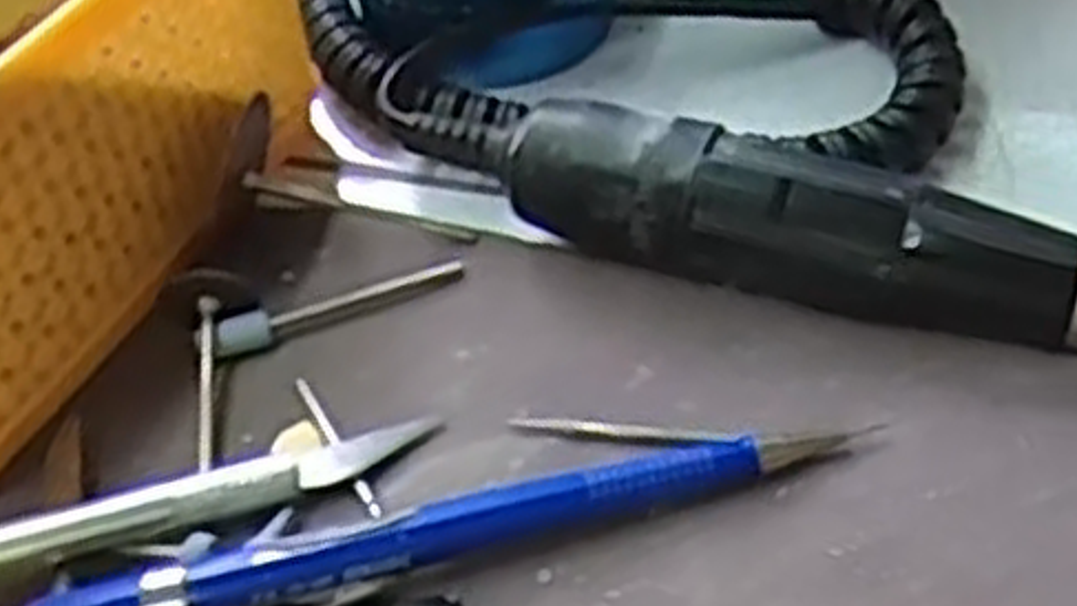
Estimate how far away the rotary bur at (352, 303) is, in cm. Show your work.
Endpoints: (216, 339), (463, 275)
Real span ≈ 4.8 cm
Span in the image = √((463 - 216)² + (339 - 275)²) = 255 px
Focal length ≈ 1510 px
Depth = focal length · real span / span in the image = 1510 · 4.8 / 255 = 28.4 cm
